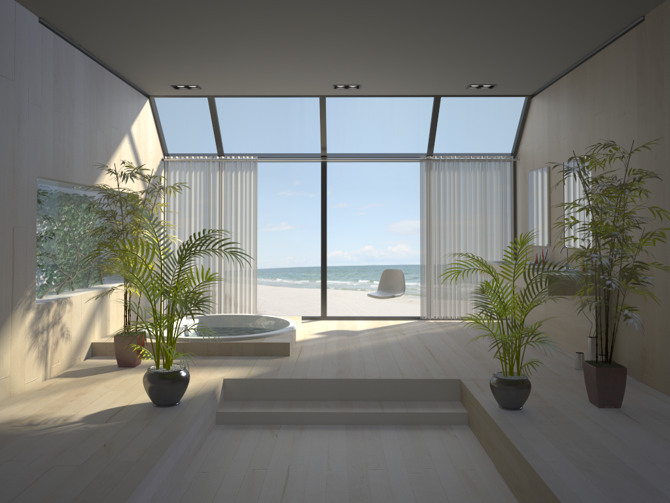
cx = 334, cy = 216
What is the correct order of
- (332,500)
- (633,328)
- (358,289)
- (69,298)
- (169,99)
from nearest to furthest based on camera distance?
(332,500) < (633,328) < (69,298) < (169,99) < (358,289)

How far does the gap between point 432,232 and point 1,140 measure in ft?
16.4

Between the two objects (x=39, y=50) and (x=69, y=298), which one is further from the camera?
(x=69, y=298)

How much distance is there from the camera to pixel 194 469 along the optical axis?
3.41 metres

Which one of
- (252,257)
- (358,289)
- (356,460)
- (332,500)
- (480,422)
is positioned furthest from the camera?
(358,289)

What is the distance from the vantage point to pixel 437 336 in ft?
20.6

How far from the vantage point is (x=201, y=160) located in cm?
741

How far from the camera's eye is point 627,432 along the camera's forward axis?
3.28 meters

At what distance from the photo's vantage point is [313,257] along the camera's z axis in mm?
17724

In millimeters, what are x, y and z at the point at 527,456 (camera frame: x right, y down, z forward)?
(978, 1214, 2940)

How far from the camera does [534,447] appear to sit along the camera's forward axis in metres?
3.07

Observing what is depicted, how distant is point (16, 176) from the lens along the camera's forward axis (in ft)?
13.4

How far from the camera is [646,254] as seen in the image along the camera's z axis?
4.32m

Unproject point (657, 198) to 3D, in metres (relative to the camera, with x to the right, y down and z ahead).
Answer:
(2.32, -0.13, 4.17)

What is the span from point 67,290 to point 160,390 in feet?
5.83

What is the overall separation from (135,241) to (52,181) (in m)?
1.54

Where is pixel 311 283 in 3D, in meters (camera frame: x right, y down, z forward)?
(-0.73, 2.05, 17.69)

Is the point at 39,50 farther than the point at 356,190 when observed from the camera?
No

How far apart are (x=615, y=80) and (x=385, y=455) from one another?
3.50 metres

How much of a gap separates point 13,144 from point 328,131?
14143 millimetres

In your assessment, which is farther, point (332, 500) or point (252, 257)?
point (252, 257)

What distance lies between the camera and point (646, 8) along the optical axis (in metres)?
4.21

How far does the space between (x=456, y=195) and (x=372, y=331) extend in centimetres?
209
